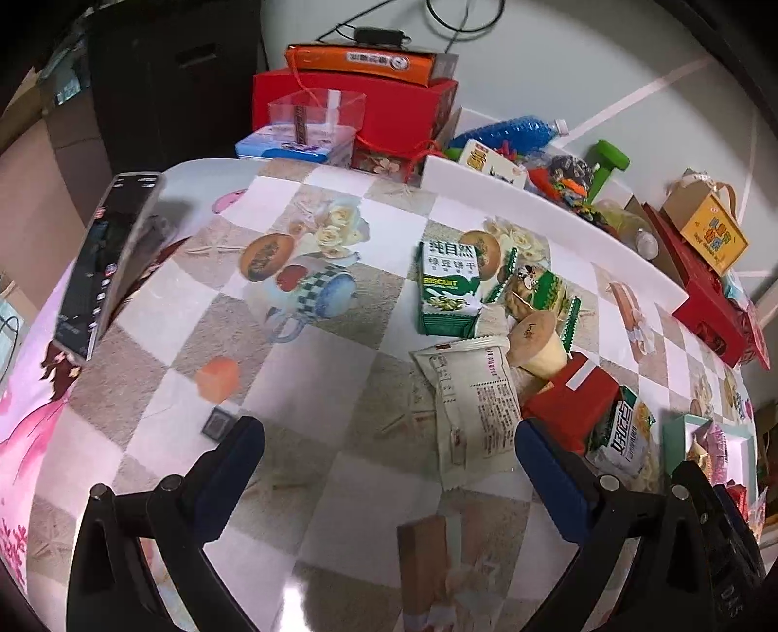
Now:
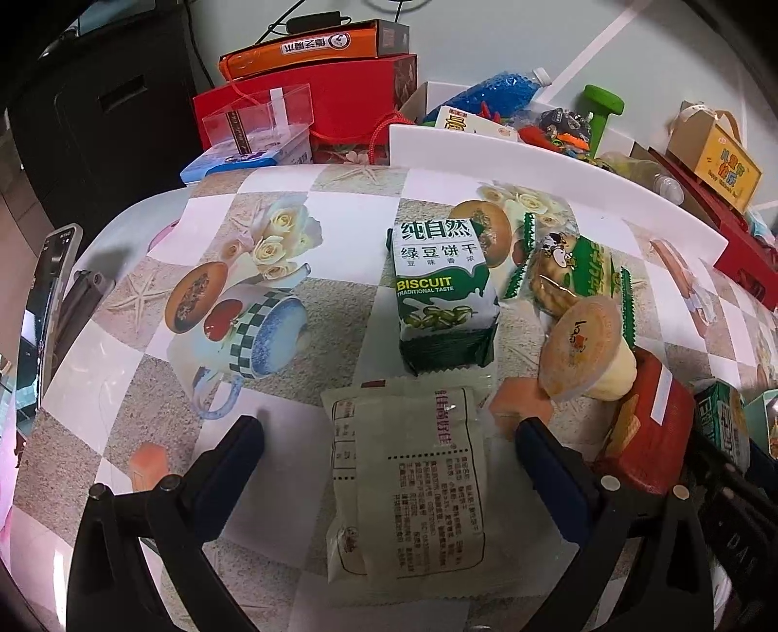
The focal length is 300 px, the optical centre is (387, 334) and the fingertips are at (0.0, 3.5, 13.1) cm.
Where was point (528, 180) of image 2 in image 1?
[522, 221]
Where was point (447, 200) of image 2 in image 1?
[460, 227]
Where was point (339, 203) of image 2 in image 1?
[384, 213]
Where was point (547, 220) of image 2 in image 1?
[527, 255]
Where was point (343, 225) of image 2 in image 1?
[385, 230]
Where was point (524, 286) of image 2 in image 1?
[501, 297]
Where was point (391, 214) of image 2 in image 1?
[420, 229]
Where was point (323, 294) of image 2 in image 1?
[368, 275]
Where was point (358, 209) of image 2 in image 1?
[397, 220]
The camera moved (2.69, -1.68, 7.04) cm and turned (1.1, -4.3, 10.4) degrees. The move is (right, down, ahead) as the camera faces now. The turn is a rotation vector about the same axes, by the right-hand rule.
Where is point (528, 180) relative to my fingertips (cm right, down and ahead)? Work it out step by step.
Same point in image 1: (522, 221)
Lens distortion: too large to triangulate
Depth ≈ 20.2 cm
Right of the camera ≈ 11.6 cm
Down from the camera ≈ -12.6 cm
From the fingertips = (right, down, depth) − fingertips = (11.6, -12.6, 20.2) − (0.0, 3.5, 13.1) = (11.6, -16.1, 7.1) cm
Between the fingers? no
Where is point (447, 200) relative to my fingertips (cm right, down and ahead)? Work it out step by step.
Same point in image 1: (460, 227)
Lens distortion: small
With the camera's turn undone = (460, 227) rotated by (-1.1, 4.3, -10.4) degrees = (463, 218)
Parallax in y = 218 − 200 = 18 px
Pixels from centre = 218 − 334 = -116 px
Depth = (focal length × move down − pixels from centre × move ahead) ÷ parallax = (300 × (-1.68) − (-116) × 7.04) ÷ 18 = (-504 − (-816.64)) ÷ 18 = 312.64 ÷ 18 = 17.4 cm
Right of the camera ≈ 3.8 cm
Down from the camera ≈ -8.5 cm
From the fingertips = (right, down, depth) − fingertips = (3.8, -8.5, 17.4) − (0.0, 3.5, 13.1) = (3.8, -12.0, 4.3) cm
Between the fingers? no
